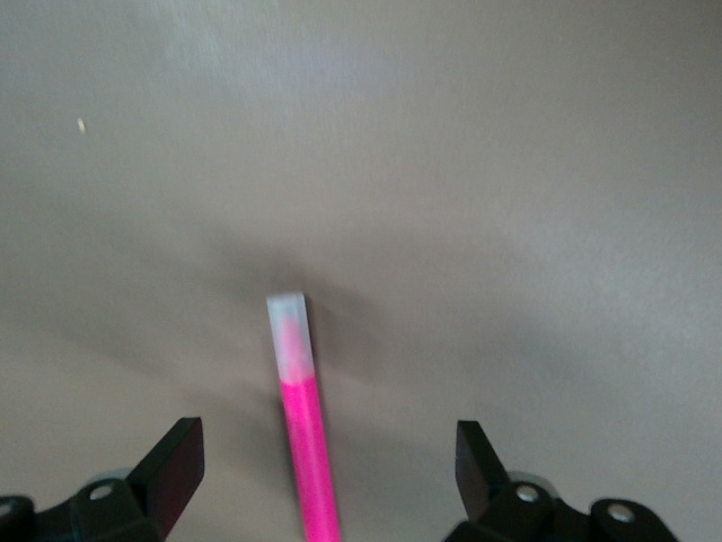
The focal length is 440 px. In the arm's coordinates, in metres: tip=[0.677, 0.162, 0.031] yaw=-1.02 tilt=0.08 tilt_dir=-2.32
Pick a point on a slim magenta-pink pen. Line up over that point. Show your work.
Slim magenta-pink pen: pixel (302, 429)
Spot straight below the gripper: (337, 395)
Offset right in the image ≈ -0.014 m
Offset up in the image ≈ -0.011 m
Image right, in the arm's axes = (cos(yaw), sin(yaw)) = (cos(-1.02), sin(-1.02)) = (0.523, -0.852)
Image up, in the arm's axes = (-sin(yaw), cos(yaw)) = (0.852, 0.523)
Move = offset right · image right + offset up · image up = -0.014 · (0.523, -0.852) + (-0.011) · (0.852, 0.523) = (-0.017, 0.006) m
Goal = tip + move = (0.677, 0.162) + (-0.017, 0.006) = (0.660, 0.168) m
Length of the move = √((-0.017)² + 0.006²) = 0.018 m
Lined up to begin with (within 0.02 m)? 0.018 < 0.02, so yes
